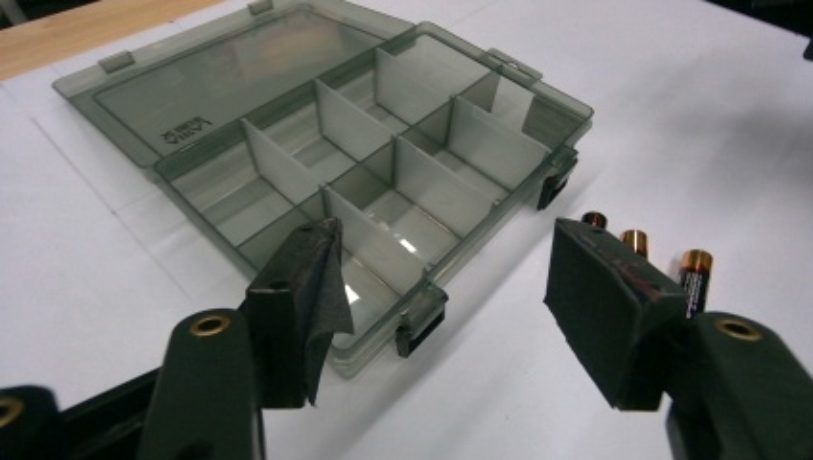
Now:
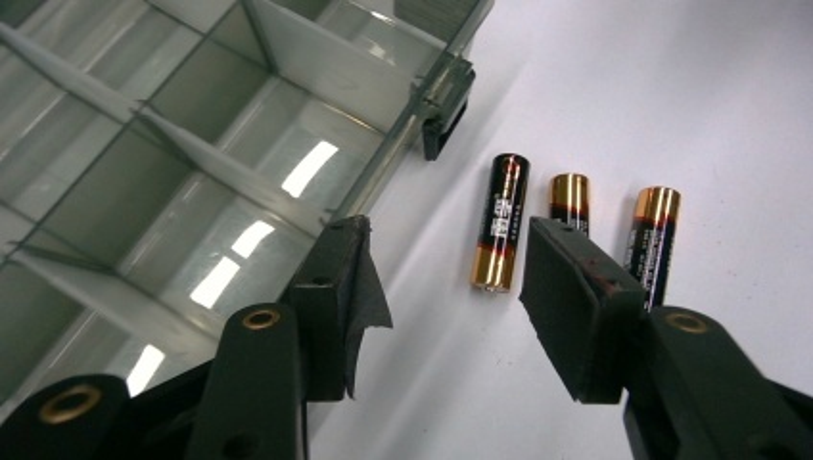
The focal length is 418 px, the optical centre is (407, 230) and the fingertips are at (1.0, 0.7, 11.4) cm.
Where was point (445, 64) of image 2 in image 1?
[562, 149]
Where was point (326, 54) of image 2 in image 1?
[491, 133]
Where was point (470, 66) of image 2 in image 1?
[576, 154]
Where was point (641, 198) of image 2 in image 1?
[685, 256]
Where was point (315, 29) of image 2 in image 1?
[491, 116]
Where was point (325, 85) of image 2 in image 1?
[479, 155]
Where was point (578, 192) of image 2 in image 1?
[640, 242]
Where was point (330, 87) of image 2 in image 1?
[483, 157]
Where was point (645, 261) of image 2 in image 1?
[688, 290]
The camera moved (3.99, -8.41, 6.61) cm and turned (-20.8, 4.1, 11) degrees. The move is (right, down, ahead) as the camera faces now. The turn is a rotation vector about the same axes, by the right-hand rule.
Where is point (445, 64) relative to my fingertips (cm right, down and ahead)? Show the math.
Same point in image 1: (562, 149)
Lens distortion: small
With the camera's turn undone = (562, 149) rotated by (20.8, -4.1, -11) degrees = (515, -55)
Parallax in y = -55 − 64 = -119 px
Pixels from centre = -55 − 230 = -285 px
Depth = (focal length × move down − pixels from centre × move ahead) / parallax = (418 × (-8.41) − (-285) × 6.61) / (-119) = (-3515.38 − (-1883.85)) / (-119) = -1631.53 / (-119) = 13.7 cm
Right of the camera = (x − centre x) × depth / focal length = (445 − 407) × 13.7 / 418 = 1.2 cm
Down from the camera = (y − centre y) × depth / focal length = (64 − 230) × 13.7 / 418 = -5.4 cm
Offset = (right, down, depth) − fingertips = (1.2, -5.4, 13.7) − (1.0, 0.7, 11.4) = (0.2, -6.1, 2.3) cm
Would closing now pinch that exact spot? no
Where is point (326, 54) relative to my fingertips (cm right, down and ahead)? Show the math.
Same point in image 1: (491, 133)
Lens distortion: small
With the camera's turn undone = (491, 133) rotated by (20.8, -4.1, -11) degrees = (433, -62)
Parallax in y = -62 − 54 = -116 px
Pixels from centre = -62 − 230 = -292 px
Depth = (focal length × move down − pixels from centre × move ahead) / parallax = (418 × (-8.41) − (-292) × 6.61) / (-116) = (-3515.38 − (-1930.12)) / (-116) = -1585.26 / (-116) = 13.7 cm
Right of the camera = (x − centre x) × depth / focal length = (326 − 407) × 13.7 / 418 = -2.7 cm
Down from the camera = (y − centre y) × depth / focal length = (54 − 230) × 13.7 / 418 = -5.8 cm
Offset = (right, down, depth) − fingertips = (-2.7, -5.8, 13.7) − (1.0, 0.7, 11.4) = (-3.7, -6.5, 2.3) cm
Would closing now pinch that exact spot? no
